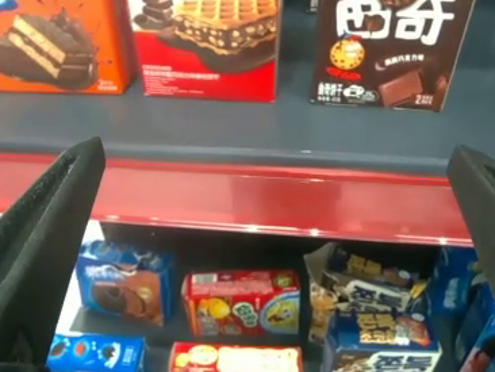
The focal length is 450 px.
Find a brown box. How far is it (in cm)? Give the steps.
Location: (396, 15)
Edge pixels: (319, 11), (467, 24)
Size in the image = √((467 − 319)² + (24 − 11)²) = 149 px
Actual size ≈ 9.0 cm
Depth = focal length × actual size ÷ size in the image = 450 × 9.0 ÷ 149 = 27.2 cm
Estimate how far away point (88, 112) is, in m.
0.315
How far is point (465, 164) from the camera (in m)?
0.120
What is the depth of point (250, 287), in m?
0.582
